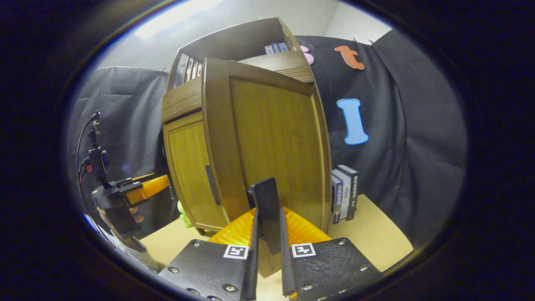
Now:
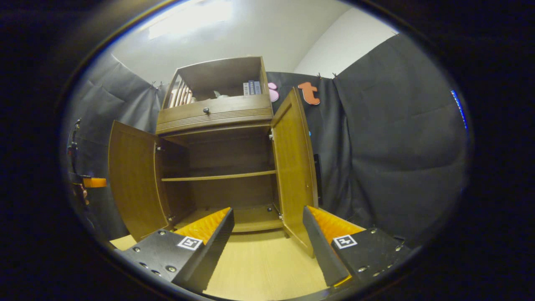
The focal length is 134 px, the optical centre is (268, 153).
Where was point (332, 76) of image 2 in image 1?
[369, 42]
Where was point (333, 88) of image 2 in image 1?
[375, 54]
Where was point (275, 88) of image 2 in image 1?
[307, 51]
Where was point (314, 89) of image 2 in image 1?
[354, 53]
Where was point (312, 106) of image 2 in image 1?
[357, 71]
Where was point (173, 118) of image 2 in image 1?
[177, 99]
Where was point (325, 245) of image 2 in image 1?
on the gripper
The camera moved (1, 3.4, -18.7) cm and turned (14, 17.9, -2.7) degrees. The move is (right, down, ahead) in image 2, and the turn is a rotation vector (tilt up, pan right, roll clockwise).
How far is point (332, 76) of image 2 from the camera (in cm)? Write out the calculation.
Same point in image 1: (369, 42)
Lens distortion: too large to triangulate
Depth by eye ~ 115.0 cm
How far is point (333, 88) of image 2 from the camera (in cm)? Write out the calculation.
Same point in image 1: (375, 54)
Lens distortion: too large to triangulate
Depth by eye ~ 109.6 cm
